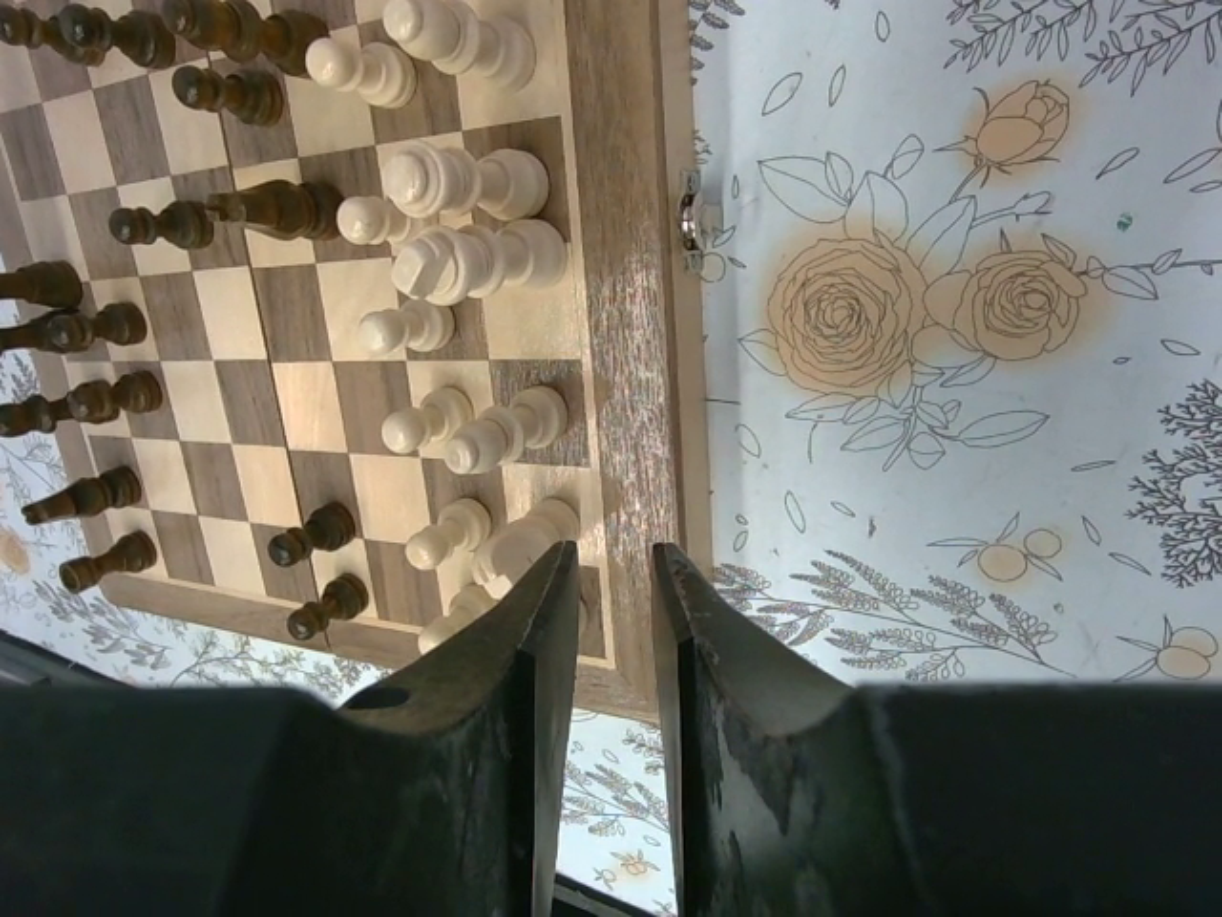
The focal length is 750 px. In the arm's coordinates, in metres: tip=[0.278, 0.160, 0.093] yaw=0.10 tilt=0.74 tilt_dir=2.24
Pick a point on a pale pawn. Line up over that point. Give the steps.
Pale pawn: at (375, 71)
Where the gripper would land: (735, 465)
Error right in the picture: about -0.083 m
Error up in the picture: about 0.106 m
Picture right, in the arm's axes = (cos(yaw), sin(yaw)) = (cos(0.10), sin(0.10)) = (0.995, 0.100)
Picture up, in the arm's axes = (-sin(yaw), cos(yaw)) = (-0.100, 0.995)
Move = error right * picture right + error up * picture up = -0.083 * (0.995, 0.100) + 0.106 * (-0.100, 0.995) = (-0.093, 0.097) m
Target = tip + move = (0.278, 0.160) + (-0.093, 0.097) = (0.185, 0.257) m
Length of the move = sqrt((-0.093)^2 + 0.097^2) = 0.134 m
Lined up before moving (within 0.02 m)? 0.134 >= 0.02, so no
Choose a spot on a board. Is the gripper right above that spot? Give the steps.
Board: at (264, 428)
Where the gripper would land: (735, 465)
Error right in the picture: about -0.162 m
Error up in the picture: about 0.003 m
Picture right, in the arm's axes = (cos(yaw), sin(yaw)) = (cos(0.10), sin(0.10)) = (0.995, 0.100)
Picture up, in the arm's axes = (-sin(yaw), cos(yaw)) = (-0.100, 0.995)
Move = error right * picture right + error up * picture up = -0.162 * (0.995, 0.100) + 0.003 * (-0.100, 0.995) = (-0.161, -0.013) m
Target = tip + move = (0.278, 0.160) + (-0.161, -0.013) = (0.117, 0.147) m
Length of the move = sqrt((-0.161)^2 + (-0.013)^2) = 0.162 m
Lined up (within 0.02 m)? 0.162 >= 0.02, so no
